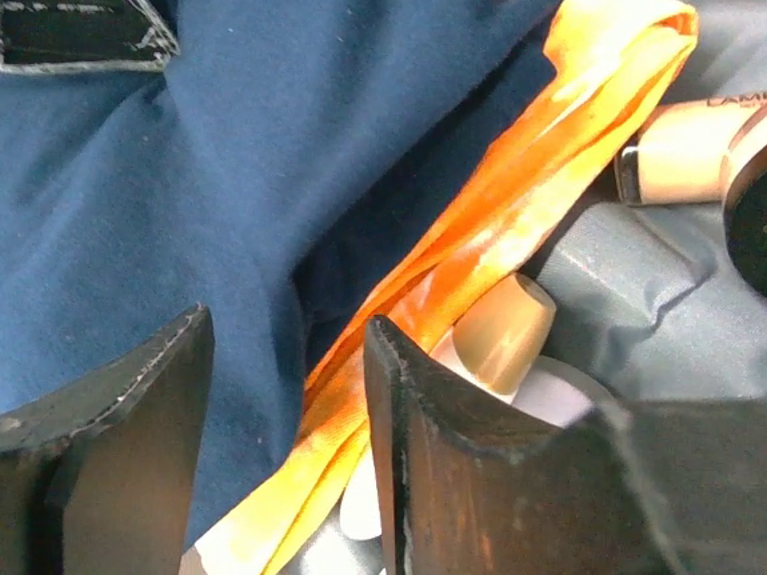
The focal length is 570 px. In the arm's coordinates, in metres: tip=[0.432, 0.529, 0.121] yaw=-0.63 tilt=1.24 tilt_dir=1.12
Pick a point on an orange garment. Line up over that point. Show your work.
Orange garment: at (623, 28)
Where the gripper would land: (307, 328)
Gap right in the image ≈ 0.091 m
Gap up in the image ≈ 0.085 m
Image right, in the arm's axes = (cos(yaw), sin(yaw)) = (cos(-0.63), sin(-0.63)) = (0.808, -0.589)
Image up, in the arm's axes = (-sin(yaw), cos(yaw)) = (0.589, 0.808)
Move = gap right × image right + gap up × image up = 0.091 × (0.808, -0.589) + 0.085 × (0.589, 0.808) = (0.124, 0.015) m
Goal = tip + move = (0.432, 0.529) + (0.124, 0.015) = (0.556, 0.544) m
Length of the move = √(0.124² + 0.015²) = 0.125 m
Lined up already (within 0.02 m)? 0.125 ≥ 0.02, so no
